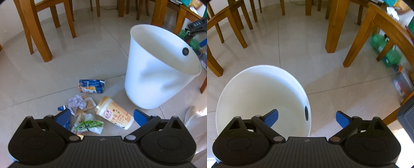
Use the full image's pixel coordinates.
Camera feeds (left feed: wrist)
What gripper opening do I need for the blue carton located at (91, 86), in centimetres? 5.7 centimetres
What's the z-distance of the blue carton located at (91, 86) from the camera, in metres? 0.374 metres
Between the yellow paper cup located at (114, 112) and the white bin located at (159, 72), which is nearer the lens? the white bin
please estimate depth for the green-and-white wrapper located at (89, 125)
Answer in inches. 11.9 inches
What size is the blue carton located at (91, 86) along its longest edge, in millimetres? 106 millimetres
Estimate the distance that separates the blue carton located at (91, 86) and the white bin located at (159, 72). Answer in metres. 0.260 metres
